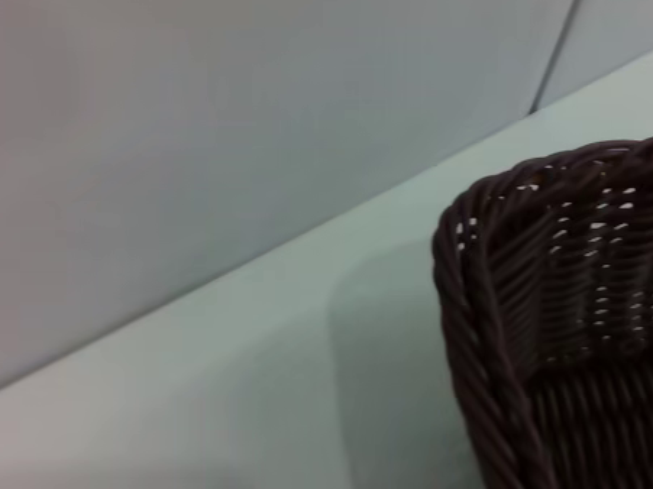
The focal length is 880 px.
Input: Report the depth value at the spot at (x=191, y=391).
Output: 39.9cm
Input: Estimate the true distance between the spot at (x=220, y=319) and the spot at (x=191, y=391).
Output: 4.0cm
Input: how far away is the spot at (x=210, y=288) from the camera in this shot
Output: 42.8cm
